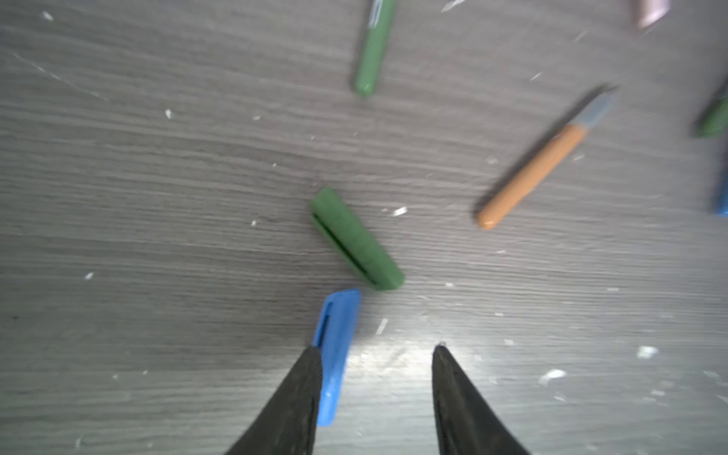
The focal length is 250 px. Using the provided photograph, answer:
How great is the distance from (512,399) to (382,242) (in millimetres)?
117

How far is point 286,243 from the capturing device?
0.122m

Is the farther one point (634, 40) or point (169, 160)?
point (634, 40)

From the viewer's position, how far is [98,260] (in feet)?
0.351

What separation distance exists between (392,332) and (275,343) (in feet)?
0.191

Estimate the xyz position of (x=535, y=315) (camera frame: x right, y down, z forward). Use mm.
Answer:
(98, 54, 152)

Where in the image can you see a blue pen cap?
(337,347)

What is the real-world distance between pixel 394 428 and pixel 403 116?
154 mm

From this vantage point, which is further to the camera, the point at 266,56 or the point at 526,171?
the point at 526,171

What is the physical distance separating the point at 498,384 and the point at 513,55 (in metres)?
0.180

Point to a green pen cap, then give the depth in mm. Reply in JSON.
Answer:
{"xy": [356, 240], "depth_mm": 120}

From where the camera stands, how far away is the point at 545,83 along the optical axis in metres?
0.154

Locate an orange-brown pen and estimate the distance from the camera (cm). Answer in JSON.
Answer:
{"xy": [539, 164], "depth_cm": 14.3}

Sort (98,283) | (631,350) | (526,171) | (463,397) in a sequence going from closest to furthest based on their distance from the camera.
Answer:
(463,397) → (98,283) → (526,171) → (631,350)

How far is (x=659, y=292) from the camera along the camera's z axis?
172 millimetres

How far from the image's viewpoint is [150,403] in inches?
4.36

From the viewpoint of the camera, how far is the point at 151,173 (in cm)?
11.1

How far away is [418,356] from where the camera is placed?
13.6cm

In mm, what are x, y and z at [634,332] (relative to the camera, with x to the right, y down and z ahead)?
(174, 70, 167)

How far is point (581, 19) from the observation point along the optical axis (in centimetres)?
16.0
